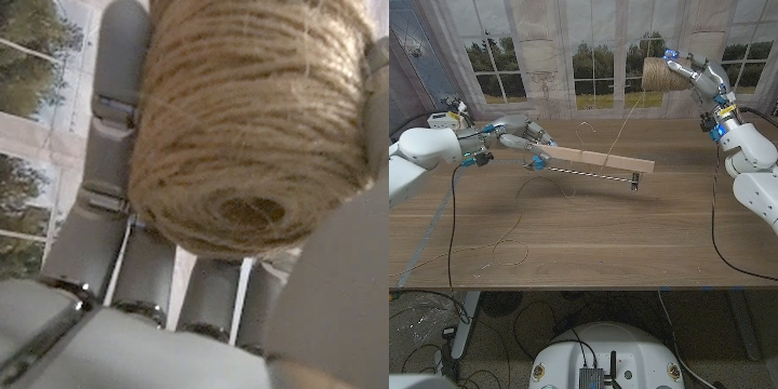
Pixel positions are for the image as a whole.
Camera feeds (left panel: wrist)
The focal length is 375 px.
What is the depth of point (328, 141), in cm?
8.7
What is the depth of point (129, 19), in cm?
10.1
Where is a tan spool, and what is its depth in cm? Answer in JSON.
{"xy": [256, 80], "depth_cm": 8.5}
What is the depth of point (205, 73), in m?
0.088
